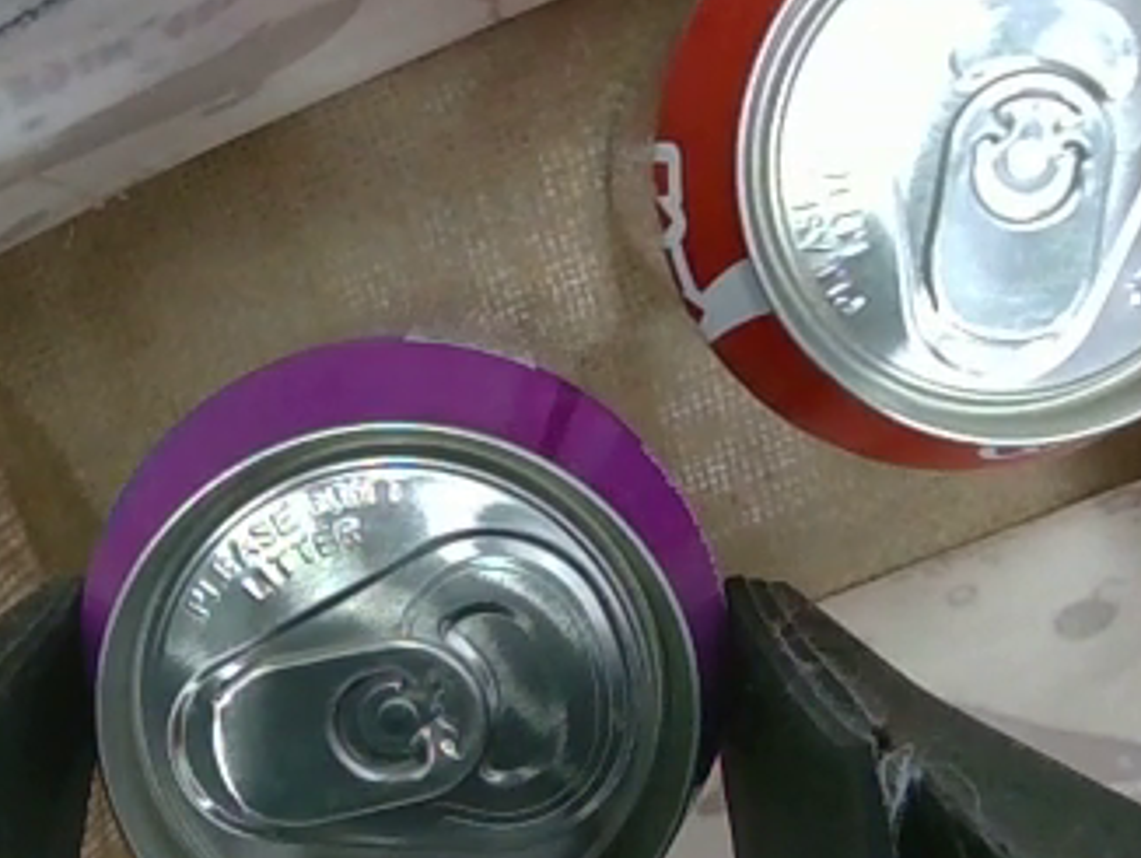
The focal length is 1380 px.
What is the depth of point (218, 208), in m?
0.245
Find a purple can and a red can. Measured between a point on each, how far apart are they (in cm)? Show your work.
Purple can: at (407, 593), depth ~ 12.1 cm
Red can: at (988, 155), depth ~ 12.7 cm
Gap in the image plane ~ 6.6 cm
Depth gap = 12.7 - 12.1 = 0.6 cm
Straight-line distance = sqrt(gap in the image plane**2 + depth gap**2) = sqrt(6.6**2 + 0.6**2) = 6.6 cm
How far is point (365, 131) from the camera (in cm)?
24.2
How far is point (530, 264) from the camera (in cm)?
24.5
